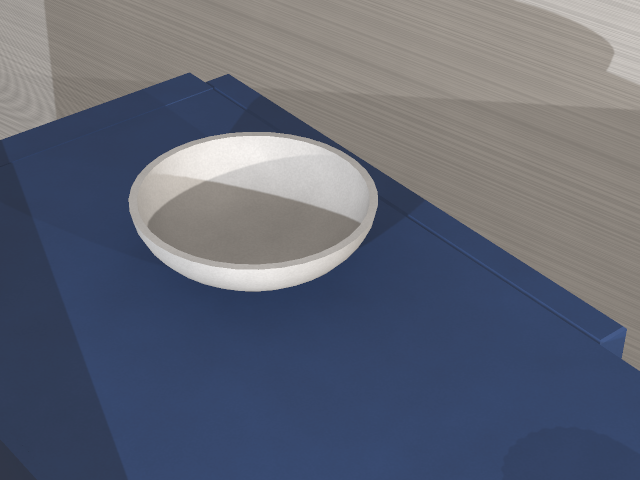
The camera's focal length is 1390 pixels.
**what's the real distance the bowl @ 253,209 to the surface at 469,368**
Roughly 11.5 cm

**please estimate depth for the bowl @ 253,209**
Roughly 53.1 cm

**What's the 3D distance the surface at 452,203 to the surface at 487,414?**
Roughly 46.5 cm

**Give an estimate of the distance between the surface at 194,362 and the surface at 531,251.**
Roughly 45.0 cm

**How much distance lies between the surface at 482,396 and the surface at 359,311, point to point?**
Roughly 5.9 cm

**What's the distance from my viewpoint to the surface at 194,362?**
Roughly 46.3 cm

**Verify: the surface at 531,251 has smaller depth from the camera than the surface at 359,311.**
No

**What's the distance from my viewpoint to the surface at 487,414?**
Roughly 44.5 cm

